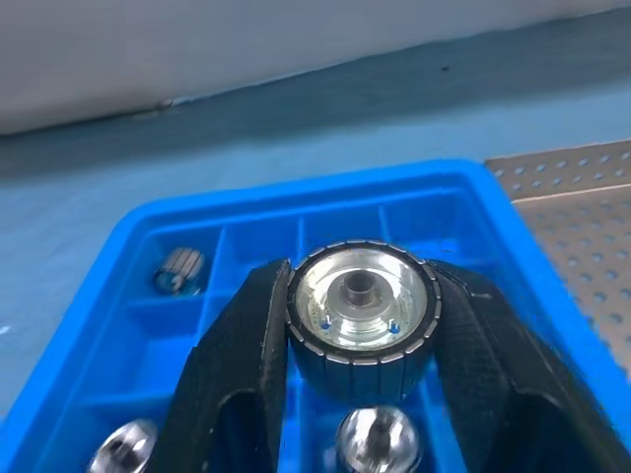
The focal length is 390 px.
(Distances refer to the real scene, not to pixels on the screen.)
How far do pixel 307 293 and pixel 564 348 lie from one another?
114 mm

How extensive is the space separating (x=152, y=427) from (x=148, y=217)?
12.8 cm

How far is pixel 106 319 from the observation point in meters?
0.208

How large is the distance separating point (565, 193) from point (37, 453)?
1.145 feet

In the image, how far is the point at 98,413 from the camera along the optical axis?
7.08 inches

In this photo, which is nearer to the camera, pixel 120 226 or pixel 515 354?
pixel 515 354

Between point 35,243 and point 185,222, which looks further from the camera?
point 35,243

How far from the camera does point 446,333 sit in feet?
0.273

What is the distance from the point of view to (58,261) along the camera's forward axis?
340mm

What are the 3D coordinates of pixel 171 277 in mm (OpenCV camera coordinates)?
(-91, 24, 243)

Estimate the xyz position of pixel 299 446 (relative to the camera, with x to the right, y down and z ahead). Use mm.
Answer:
(-7, 83, 153)

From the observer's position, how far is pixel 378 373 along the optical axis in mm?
81

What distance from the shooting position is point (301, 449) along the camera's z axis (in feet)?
0.502

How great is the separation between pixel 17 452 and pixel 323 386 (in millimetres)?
140

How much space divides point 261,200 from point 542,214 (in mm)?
203

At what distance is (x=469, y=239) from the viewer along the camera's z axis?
22.0 cm

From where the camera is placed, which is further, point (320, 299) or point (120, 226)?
point (120, 226)

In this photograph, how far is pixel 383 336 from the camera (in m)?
0.084

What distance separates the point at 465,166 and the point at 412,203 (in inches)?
1.50

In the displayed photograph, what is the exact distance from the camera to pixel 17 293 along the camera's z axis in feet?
1.045

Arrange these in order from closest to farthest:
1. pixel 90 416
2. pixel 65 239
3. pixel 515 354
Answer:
pixel 515 354, pixel 90 416, pixel 65 239

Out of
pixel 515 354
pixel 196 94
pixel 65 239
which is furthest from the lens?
pixel 196 94

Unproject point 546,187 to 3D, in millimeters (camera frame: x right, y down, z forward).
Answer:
(171, -38, 288)
